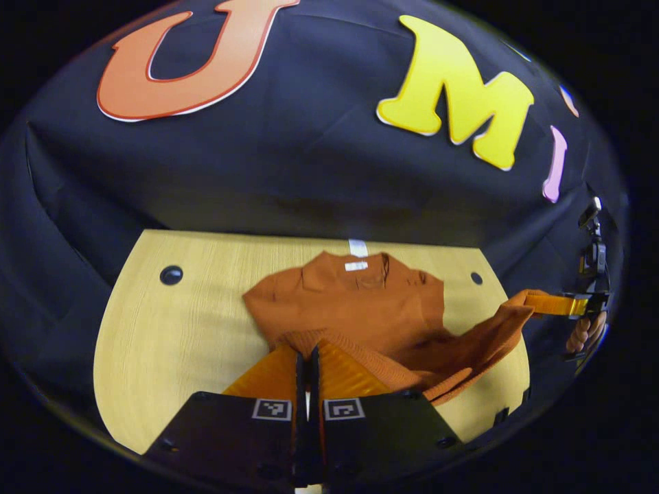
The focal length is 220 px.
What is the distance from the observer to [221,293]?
1.308 ft

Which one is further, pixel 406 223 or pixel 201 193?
pixel 406 223

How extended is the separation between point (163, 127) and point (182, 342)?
0.436 meters

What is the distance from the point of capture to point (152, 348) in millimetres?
281

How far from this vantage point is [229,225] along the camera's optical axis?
17.44 inches

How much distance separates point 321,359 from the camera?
0.116m

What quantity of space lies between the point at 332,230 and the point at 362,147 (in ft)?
0.761

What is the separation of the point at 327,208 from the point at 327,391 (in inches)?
15.08

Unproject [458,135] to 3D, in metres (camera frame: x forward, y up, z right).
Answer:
(0.293, 0.225, 0.236)

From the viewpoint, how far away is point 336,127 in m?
0.282

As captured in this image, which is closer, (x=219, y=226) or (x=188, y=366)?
(x=188, y=366)

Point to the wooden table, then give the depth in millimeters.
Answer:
(174, 342), 307 millimeters

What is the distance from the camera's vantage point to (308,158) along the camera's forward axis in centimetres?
32.5

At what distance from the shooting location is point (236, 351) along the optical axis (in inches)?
13.15

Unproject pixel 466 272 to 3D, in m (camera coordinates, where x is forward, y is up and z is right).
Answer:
(0.582, -0.084, 0.428)

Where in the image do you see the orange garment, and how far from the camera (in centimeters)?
[366,309], 40.5 centimeters

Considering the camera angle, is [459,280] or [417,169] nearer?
[417,169]

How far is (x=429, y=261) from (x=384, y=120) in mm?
441

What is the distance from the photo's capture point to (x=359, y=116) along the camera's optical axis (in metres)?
0.269
